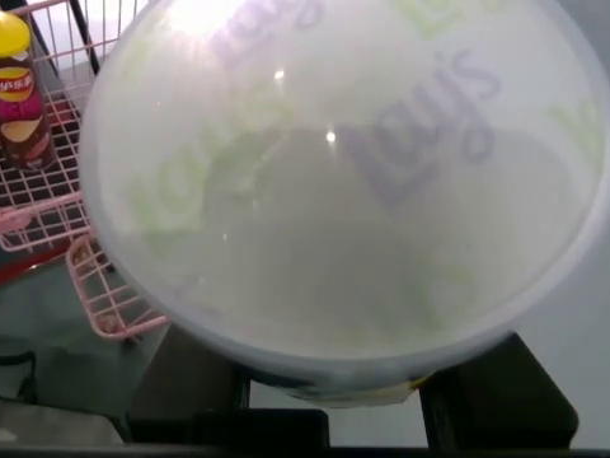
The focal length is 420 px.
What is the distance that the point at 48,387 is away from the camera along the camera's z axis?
97.3cm

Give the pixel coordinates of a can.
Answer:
(346,178)

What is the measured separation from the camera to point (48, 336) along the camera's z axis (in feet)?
3.304

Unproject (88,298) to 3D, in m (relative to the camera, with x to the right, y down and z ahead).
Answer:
(-0.532, 0.170, 1.001)

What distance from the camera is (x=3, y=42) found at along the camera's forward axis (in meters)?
0.421

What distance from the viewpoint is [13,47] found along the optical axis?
0.423 m

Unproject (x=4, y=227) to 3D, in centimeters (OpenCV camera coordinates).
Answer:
(-32.5, -0.2, 43.7)

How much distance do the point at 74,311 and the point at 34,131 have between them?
0.664m

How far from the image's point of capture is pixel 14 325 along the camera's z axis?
0.997 meters

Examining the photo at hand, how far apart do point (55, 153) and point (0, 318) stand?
65.1 centimetres

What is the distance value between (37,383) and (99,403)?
0.154 metres

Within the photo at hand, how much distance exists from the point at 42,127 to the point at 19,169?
8.0cm

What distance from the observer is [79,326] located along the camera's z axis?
1.031m

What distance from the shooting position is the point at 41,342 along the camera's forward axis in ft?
3.277

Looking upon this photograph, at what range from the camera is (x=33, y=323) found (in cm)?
100.8
